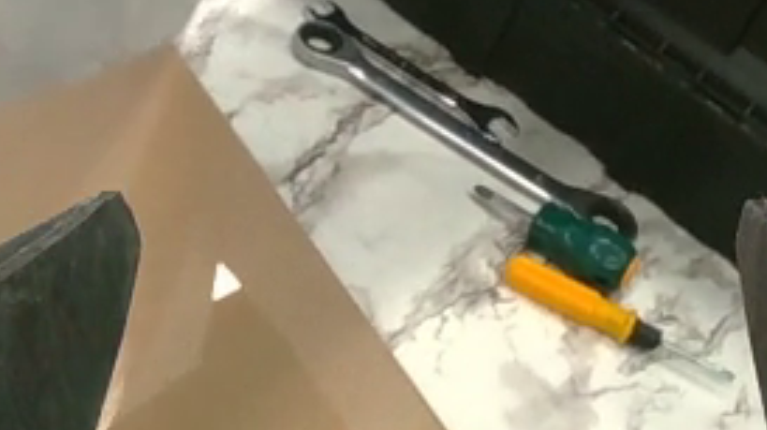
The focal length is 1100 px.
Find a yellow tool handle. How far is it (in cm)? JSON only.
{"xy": [529, 276], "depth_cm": 57.8}
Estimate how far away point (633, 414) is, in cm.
55.5
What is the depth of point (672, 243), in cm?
65.0
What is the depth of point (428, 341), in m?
0.542
